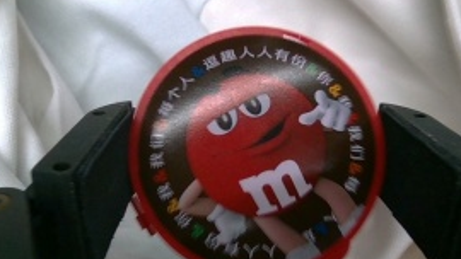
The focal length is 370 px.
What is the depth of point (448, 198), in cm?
7.3
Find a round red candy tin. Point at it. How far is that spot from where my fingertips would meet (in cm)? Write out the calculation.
Where the fingertips would meet: pixel (264, 149), depth: about 11.2 cm
Round red candy tin: pixel (256, 142), depth: about 8.8 cm
Forward = object depth - fingertip depth = 8.8 - 11.2 = -2.4 cm
Right of the fingertips: about -0.4 cm
Down from the fingertips: about -0.3 cm
Distance = sqrt(forward^2 + right^2 + down^2) = sqrt((-2.4)^2 + (-0.4)^2 + (-0.3)^2) = 2.5 cm
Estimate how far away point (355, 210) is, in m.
0.088
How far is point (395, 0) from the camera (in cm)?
14.8
